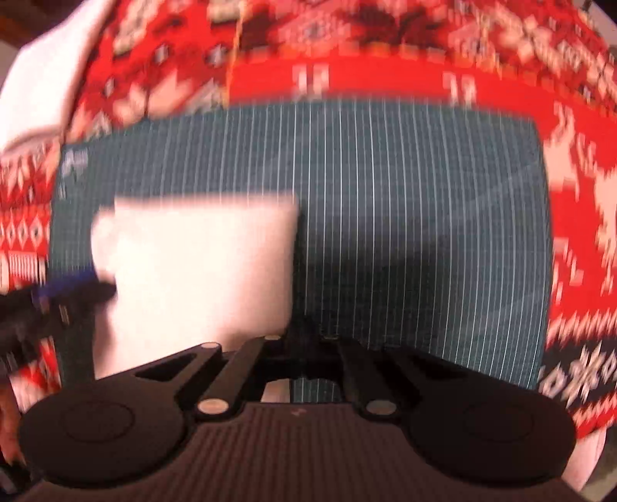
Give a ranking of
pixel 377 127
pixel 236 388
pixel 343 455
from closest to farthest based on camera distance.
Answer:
pixel 343 455 < pixel 236 388 < pixel 377 127

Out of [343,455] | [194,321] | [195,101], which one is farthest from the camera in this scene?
[195,101]

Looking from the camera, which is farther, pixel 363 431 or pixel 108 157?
pixel 108 157

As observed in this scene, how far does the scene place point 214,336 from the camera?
0.469ft

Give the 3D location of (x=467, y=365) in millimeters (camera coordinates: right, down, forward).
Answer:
(116, 76, 159)

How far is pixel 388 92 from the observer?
0.173m

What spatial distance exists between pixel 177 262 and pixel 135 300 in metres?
0.042

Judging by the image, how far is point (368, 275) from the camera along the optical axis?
0.173 m

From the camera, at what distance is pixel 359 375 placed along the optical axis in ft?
0.234

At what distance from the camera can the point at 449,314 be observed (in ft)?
0.534

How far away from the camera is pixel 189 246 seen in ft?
0.467

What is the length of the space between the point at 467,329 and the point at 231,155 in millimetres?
199

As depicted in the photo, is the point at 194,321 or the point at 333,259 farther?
the point at 333,259

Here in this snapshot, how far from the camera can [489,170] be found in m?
0.158

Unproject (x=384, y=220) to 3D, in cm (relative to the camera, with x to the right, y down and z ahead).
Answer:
(5.4, -2.1, 17.1)

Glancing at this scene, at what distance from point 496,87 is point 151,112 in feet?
0.951

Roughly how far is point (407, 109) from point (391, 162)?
4.3cm

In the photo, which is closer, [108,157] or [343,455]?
[343,455]

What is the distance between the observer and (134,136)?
20.4cm

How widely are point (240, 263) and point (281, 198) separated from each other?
0.191 feet

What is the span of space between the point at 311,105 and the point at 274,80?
3.9 centimetres

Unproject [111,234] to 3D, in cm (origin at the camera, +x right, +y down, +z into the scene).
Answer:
(-11.7, -1.2, 15.3)

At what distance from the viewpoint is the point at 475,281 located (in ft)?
0.525
